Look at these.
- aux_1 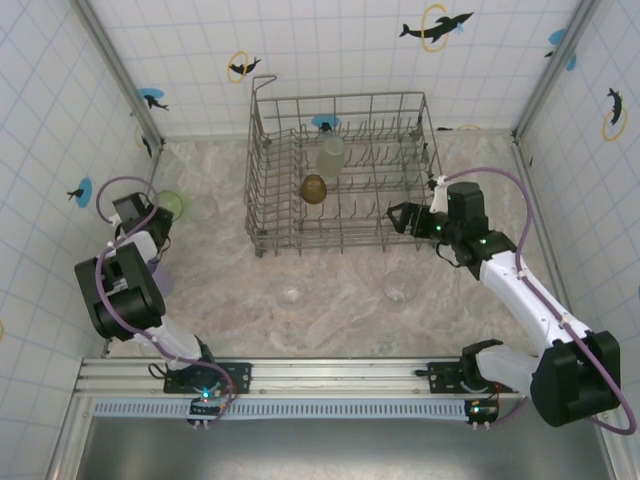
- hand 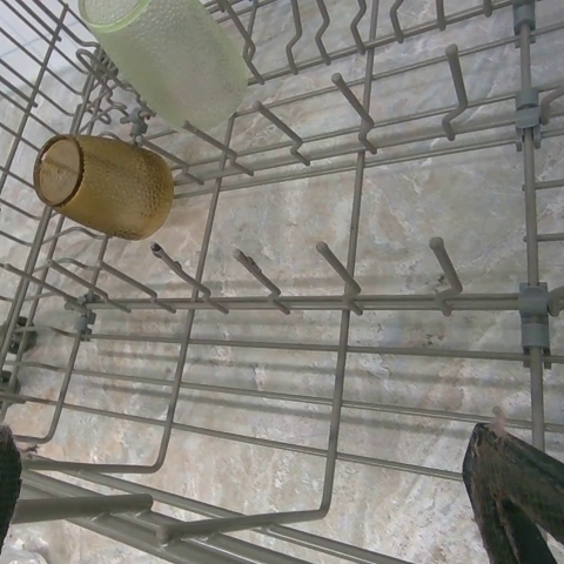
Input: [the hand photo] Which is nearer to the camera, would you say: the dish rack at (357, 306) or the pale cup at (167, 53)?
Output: It's the dish rack.
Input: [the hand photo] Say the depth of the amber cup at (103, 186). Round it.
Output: That's 0.30 m.
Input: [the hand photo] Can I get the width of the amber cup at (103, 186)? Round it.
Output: 0.06 m
